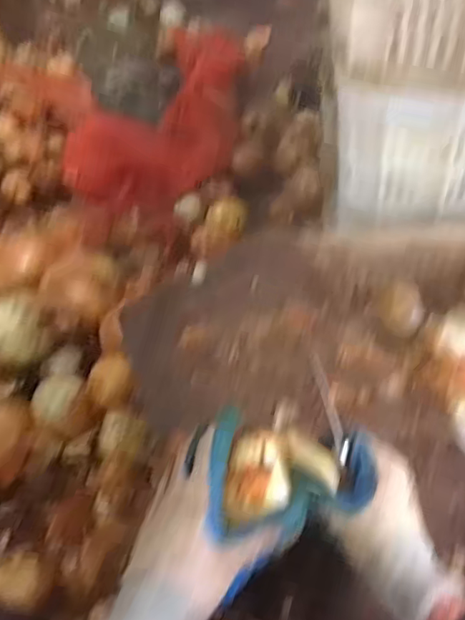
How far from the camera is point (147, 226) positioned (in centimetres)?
99.0

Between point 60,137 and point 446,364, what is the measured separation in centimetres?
85.9

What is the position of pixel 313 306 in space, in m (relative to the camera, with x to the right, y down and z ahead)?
(0.091, -0.005, 0.599)

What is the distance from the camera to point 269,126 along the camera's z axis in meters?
1.087

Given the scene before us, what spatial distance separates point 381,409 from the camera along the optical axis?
0.534 m

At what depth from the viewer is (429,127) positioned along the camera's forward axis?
590mm

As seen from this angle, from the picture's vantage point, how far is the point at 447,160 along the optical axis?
62.7 cm

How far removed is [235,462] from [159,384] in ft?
0.553

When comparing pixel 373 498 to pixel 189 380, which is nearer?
pixel 373 498

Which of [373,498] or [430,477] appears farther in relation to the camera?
[430,477]

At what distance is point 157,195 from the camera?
1027mm

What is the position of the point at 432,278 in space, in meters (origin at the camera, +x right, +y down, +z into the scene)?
(0.259, -0.040, 0.679)

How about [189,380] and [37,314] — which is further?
[37,314]

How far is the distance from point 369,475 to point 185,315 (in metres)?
0.274

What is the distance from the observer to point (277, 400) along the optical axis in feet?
1.849

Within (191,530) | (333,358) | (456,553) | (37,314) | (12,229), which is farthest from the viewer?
(12,229)

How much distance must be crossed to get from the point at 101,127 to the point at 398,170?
0.648 metres

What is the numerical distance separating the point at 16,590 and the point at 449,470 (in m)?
0.510

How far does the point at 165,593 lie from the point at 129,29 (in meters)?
1.389

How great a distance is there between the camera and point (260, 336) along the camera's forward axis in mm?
598

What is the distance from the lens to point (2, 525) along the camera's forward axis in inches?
30.34

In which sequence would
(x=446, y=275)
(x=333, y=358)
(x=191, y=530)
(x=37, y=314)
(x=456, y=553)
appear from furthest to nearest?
(x=37, y=314) → (x=446, y=275) → (x=333, y=358) → (x=456, y=553) → (x=191, y=530)

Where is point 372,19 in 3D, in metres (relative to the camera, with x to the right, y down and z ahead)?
(0.135, -0.281, 0.493)
